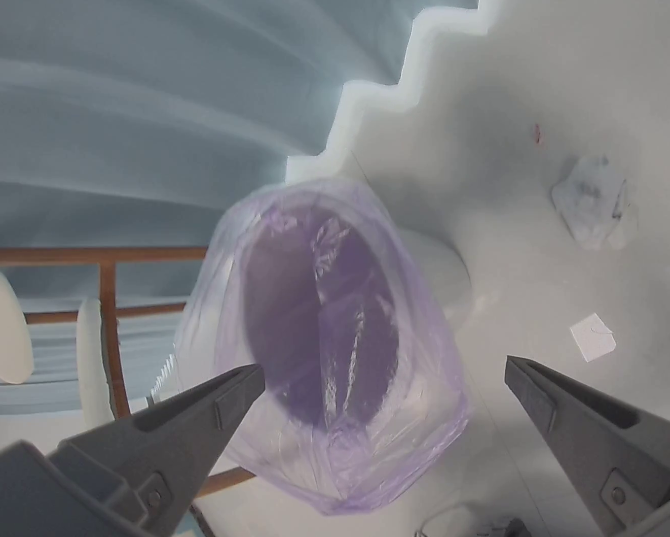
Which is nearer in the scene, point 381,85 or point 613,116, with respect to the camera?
point 613,116

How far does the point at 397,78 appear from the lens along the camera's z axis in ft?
1.23

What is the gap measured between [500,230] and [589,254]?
0.13 meters

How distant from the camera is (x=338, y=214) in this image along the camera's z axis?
190 mm

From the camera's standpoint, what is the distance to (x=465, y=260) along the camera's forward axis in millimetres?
359

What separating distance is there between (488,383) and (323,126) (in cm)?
54.2

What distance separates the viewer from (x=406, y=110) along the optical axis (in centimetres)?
42.3

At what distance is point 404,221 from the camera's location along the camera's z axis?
434mm

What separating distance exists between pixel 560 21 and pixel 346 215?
49.0 cm

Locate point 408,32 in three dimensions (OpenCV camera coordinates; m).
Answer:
(0.118, -0.432, 0.357)

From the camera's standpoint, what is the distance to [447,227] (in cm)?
37.7

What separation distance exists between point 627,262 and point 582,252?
63 mm

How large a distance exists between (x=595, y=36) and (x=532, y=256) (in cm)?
37.3

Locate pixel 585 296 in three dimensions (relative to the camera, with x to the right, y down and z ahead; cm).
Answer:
(31.4, 4.5, 24.1)

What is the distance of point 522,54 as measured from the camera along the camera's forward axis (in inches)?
10.42

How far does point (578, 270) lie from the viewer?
0.811 feet

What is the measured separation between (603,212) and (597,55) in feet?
0.89

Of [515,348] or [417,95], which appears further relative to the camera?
[417,95]

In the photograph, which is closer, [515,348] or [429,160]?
[515,348]

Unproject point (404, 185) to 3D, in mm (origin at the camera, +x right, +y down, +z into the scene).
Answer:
(118, -145, 430)

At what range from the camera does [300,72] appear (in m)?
0.40
